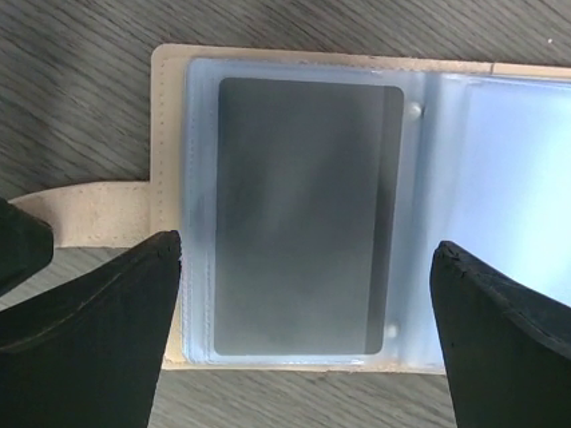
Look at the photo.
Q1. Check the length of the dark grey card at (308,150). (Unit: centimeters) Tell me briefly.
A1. Measured end to end, the dark grey card at (308,150) is approximately 8.6 cm.

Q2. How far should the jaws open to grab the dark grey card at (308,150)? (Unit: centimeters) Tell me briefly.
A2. The breadth of the dark grey card at (308,150) is about 5.4 cm.

